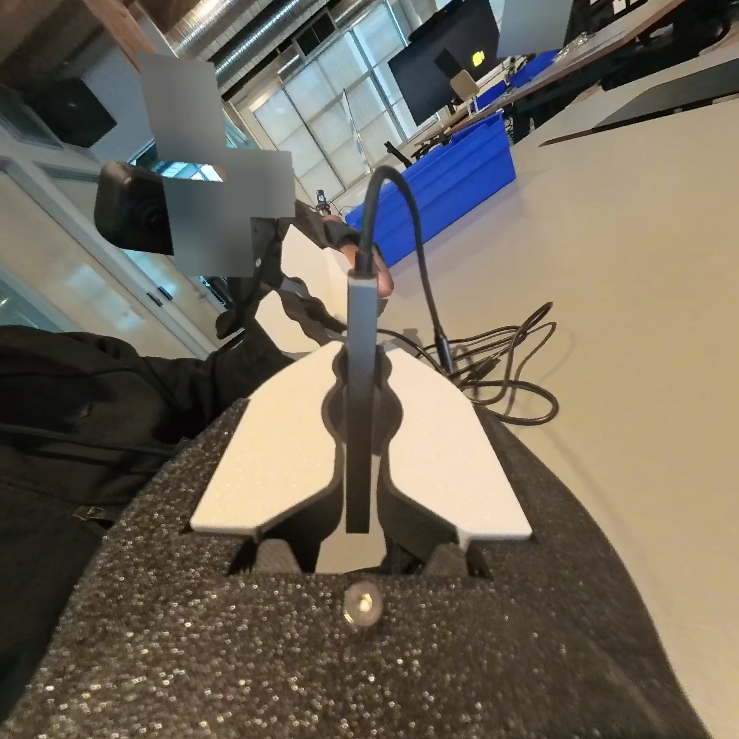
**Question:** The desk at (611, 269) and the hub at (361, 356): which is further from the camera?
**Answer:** The desk.

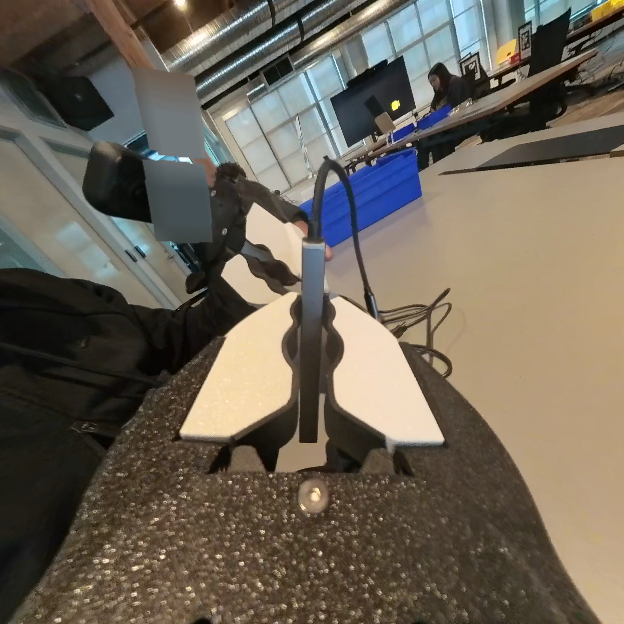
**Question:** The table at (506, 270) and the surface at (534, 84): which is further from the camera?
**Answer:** The surface at (534, 84).

